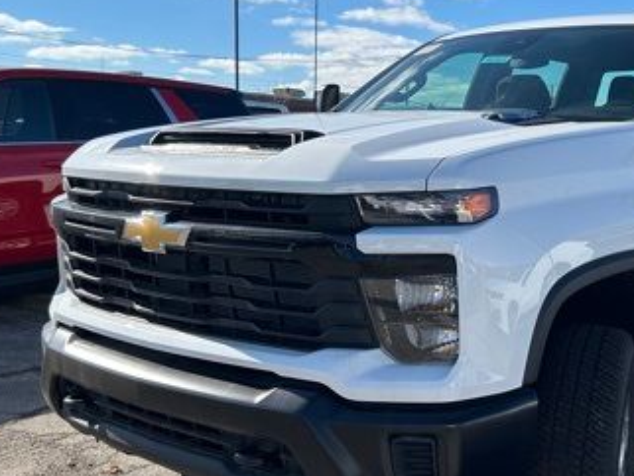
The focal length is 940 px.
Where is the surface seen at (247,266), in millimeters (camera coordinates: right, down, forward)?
(-190, 79, 2674)

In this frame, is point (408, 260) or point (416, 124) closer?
point (408, 260)

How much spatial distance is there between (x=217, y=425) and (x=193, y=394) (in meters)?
0.11

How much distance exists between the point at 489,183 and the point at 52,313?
179cm

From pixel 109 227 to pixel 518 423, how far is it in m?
1.45

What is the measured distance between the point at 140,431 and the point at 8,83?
15.2 ft

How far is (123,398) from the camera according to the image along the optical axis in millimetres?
2910

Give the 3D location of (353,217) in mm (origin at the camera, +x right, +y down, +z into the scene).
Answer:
(96, -54, 2448)

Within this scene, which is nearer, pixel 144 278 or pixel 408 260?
pixel 408 260

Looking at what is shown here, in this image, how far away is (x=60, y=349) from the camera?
128 inches

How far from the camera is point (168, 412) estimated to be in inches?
108

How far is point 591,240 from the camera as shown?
105 inches

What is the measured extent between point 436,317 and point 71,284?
1590 mm

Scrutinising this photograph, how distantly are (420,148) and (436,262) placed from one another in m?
0.40

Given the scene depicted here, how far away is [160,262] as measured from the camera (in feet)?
9.62

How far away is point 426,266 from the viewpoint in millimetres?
2372

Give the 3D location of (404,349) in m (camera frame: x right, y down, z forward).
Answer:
(0.23, 0.29, 2.42)

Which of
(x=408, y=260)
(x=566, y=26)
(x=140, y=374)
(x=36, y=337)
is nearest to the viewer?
(x=408, y=260)

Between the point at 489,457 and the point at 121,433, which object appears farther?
the point at 121,433

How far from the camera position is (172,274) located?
2869 millimetres

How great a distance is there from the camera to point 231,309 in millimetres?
2727

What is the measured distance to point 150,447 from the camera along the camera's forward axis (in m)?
2.87

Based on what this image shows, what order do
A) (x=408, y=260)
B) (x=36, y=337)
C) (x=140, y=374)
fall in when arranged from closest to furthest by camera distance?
(x=408, y=260)
(x=140, y=374)
(x=36, y=337)
